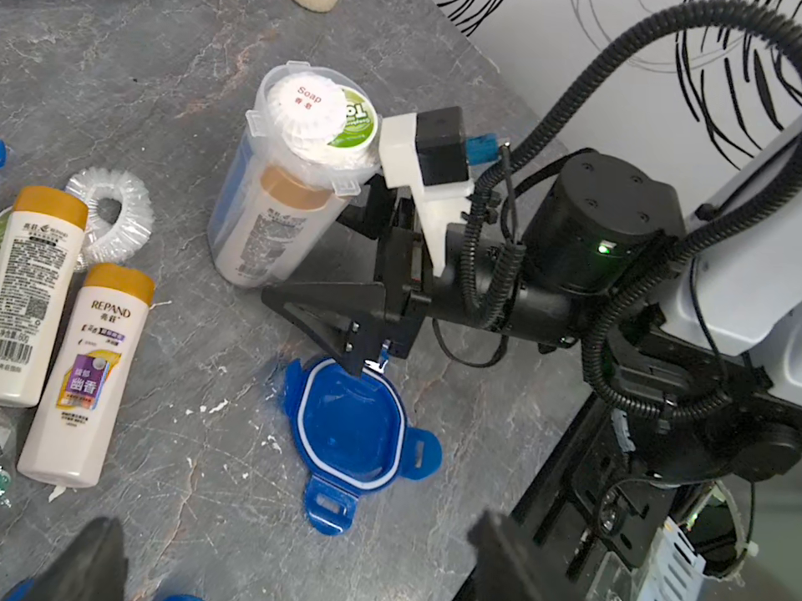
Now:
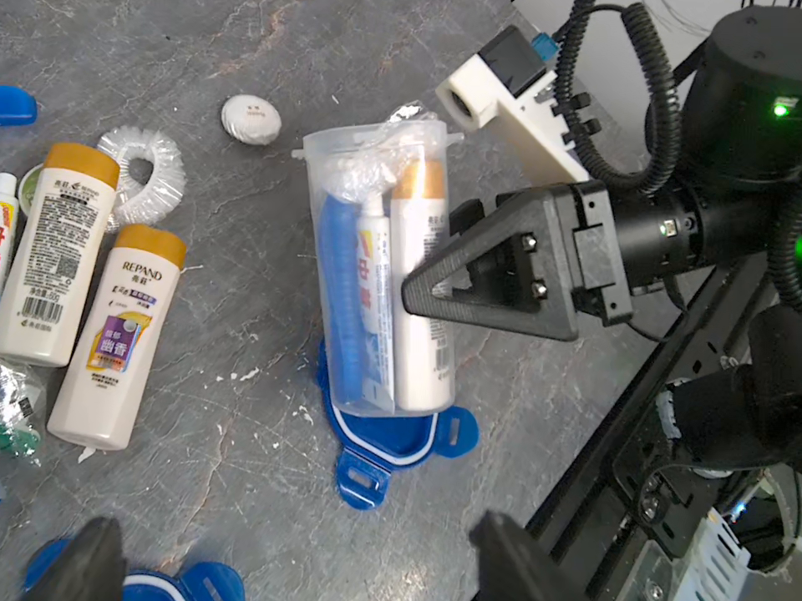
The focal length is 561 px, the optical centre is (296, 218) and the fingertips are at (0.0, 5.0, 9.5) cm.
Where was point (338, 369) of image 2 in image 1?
[305, 396]
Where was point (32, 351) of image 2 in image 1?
[2, 393]
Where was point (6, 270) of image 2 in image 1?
out of view
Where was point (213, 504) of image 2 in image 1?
[183, 537]
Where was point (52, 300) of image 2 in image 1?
[21, 342]
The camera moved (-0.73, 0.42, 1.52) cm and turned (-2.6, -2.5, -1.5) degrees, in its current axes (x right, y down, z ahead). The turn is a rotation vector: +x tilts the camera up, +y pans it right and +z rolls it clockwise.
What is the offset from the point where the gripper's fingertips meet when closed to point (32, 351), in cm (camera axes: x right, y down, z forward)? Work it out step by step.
Same point in image 1: (2, 393)
Lens distortion: small
Corrected for the turn = (2, 393) rotated by (2.6, 2.5, 1.5) degrees = (32, 355)
Disparity in y = 355 - 351 = 4 px, too small to triangulate
Depth: about 28.4 cm
Right of the camera: about -13.3 cm
Down from the camera: about 6.3 cm
From the fingertips = (right, down, depth) - fingertips = (-13.3, 6.3, 28.4) - (0.0, 5.0, 9.5) = (-13.3, 1.3, 18.9) cm
Is that point where the fingertips would close? no
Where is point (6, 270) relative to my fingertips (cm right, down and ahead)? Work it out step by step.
Same point in image 1: out of view, so can't triangulate
Depth: about 31.0 cm
Right of the camera: about -16.1 cm
Down from the camera: about 2.7 cm
From the fingertips = (right, down, depth) - fingertips = (-16.1, 2.7, 31.0) - (0.0, 5.0, 9.5) = (-16.1, -2.3, 21.5) cm
Is that point where the fingertips would close? no
